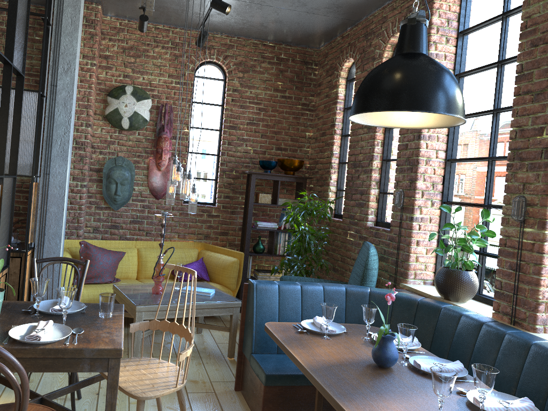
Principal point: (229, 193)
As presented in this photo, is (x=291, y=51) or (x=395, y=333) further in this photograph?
(x=291, y=51)

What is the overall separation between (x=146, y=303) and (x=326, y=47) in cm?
385

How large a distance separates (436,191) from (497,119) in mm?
720

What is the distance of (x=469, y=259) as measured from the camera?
139 inches

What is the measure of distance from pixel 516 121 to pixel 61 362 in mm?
2823

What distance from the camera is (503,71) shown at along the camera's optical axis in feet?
11.0

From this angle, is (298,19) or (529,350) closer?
(529,350)

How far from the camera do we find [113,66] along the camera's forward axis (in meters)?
5.48

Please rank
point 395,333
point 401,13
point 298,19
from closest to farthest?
point 395,333, point 401,13, point 298,19

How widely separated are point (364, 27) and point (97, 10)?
2827 mm

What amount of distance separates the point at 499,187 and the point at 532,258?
790mm

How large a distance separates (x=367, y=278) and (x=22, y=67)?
2.94 m

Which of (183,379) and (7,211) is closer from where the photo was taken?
(183,379)

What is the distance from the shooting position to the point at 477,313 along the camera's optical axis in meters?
2.93

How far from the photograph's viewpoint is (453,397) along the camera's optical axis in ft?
6.62

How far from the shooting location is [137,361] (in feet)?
8.80

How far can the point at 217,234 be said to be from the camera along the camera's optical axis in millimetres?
5816

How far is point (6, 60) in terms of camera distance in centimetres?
266

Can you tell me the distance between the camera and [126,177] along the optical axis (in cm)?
546

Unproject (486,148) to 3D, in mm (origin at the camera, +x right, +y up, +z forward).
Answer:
(1879, 327, 3443)

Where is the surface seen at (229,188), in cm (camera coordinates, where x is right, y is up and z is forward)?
(0, 6, 582)

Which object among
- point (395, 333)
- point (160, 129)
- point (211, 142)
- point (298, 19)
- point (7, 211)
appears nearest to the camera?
point (395, 333)

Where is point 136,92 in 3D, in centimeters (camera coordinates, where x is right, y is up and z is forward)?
(-107, 116, 543)
